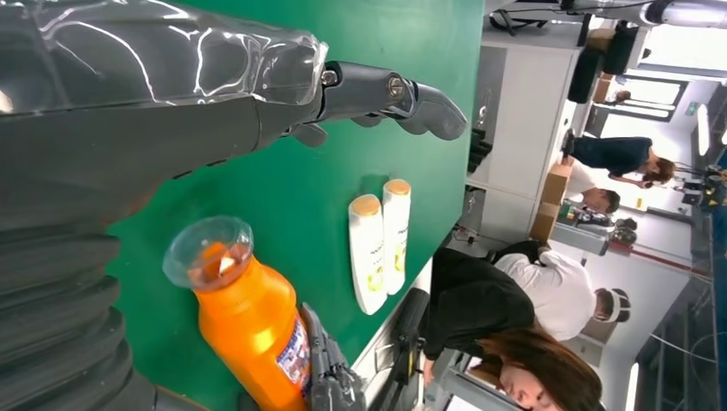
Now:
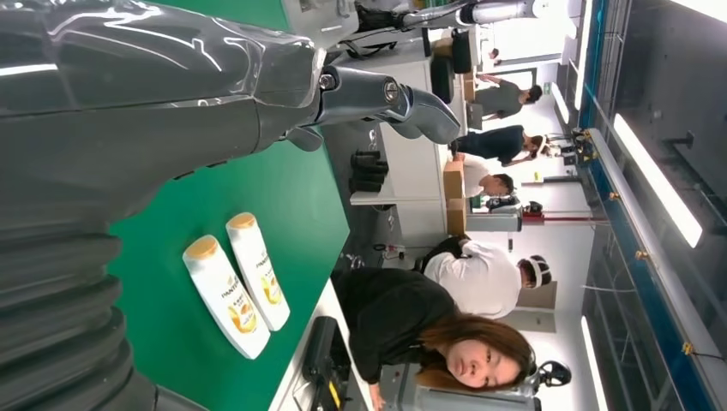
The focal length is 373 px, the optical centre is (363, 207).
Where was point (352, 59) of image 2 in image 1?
[497, 30]
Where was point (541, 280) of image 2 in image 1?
[617, 316]
